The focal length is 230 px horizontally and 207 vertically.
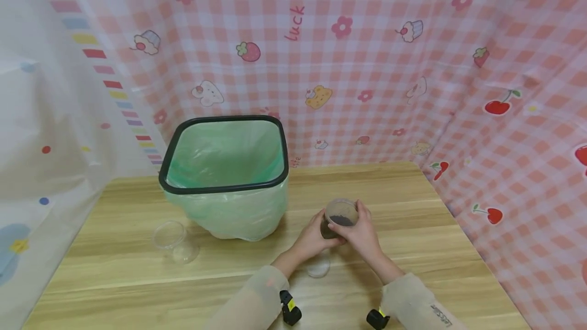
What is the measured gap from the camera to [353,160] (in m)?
0.767

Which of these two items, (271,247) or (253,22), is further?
(271,247)

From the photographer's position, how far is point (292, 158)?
2.416 feet

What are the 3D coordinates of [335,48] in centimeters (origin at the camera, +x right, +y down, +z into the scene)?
(8.0, -26.4, 46.7)

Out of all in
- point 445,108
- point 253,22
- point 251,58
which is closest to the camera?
point 253,22

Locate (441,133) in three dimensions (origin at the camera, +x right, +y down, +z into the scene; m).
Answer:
(0.414, -0.100, 0.652)

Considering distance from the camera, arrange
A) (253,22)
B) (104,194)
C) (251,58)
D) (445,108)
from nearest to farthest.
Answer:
1. (253,22)
2. (251,58)
3. (445,108)
4. (104,194)

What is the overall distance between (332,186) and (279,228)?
23.7 centimetres

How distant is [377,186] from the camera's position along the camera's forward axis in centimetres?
72.0

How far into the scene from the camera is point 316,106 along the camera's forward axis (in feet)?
1.895

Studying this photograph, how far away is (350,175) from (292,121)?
0.289 meters

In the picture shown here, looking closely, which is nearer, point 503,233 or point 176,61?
point 176,61

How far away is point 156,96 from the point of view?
0.460 meters

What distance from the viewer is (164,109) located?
500 millimetres

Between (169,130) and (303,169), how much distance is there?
411 millimetres

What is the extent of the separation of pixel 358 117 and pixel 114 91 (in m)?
0.576

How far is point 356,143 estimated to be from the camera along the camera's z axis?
70.2cm

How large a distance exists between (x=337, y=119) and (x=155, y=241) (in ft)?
1.748

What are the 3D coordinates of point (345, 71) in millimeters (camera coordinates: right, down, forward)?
(111, -231, 511)

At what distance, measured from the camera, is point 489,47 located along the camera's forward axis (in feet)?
1.488

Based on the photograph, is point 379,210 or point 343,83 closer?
point 343,83

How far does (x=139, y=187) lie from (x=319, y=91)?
22.93 inches

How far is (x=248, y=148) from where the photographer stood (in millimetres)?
543
